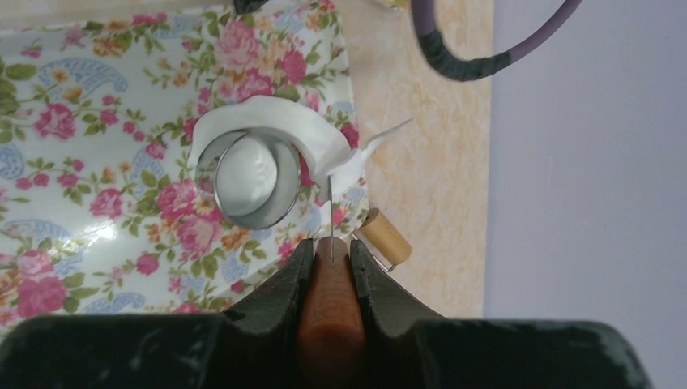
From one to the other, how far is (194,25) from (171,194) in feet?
0.375

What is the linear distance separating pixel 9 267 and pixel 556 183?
581 mm

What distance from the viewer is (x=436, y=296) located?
547mm

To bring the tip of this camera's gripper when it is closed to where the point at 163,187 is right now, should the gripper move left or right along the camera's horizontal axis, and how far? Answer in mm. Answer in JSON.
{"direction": "left", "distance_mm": 119}

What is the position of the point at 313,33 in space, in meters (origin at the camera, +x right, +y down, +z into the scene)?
(-0.026, -0.137, 0.292)

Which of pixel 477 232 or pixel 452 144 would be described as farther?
pixel 477 232

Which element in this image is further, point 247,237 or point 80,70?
point 247,237

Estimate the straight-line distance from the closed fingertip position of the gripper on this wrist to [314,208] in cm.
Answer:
18.5

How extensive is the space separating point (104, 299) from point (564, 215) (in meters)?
0.556

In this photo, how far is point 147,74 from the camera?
0.217 metres

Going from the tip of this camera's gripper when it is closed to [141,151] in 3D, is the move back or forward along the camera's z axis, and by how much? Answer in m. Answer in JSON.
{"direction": "forward", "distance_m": 0.075}

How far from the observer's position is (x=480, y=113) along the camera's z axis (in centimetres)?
50.7

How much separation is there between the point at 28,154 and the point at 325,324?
20.7cm

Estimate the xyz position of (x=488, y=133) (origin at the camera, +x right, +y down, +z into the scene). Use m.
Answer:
(0.224, -0.098, 0.539)

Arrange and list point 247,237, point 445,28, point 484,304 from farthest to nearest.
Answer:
point 484,304, point 445,28, point 247,237

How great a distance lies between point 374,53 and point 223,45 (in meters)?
0.156

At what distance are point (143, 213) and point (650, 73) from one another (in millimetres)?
512

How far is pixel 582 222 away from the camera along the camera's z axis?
0.491 meters

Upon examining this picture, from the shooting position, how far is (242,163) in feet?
0.881

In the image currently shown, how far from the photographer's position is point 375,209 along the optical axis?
0.374m

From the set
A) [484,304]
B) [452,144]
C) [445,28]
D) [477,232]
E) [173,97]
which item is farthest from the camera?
[484,304]

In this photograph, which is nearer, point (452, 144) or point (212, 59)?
point (212, 59)

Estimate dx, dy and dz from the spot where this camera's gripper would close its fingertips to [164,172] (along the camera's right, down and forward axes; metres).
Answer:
(-0.117, -0.037, 0.086)

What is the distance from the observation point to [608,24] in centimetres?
38.9

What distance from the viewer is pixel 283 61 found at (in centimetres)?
27.7

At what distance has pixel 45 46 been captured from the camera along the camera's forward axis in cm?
18.3

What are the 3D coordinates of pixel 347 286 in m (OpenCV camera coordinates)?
(0.001, 0.025, 0.097)
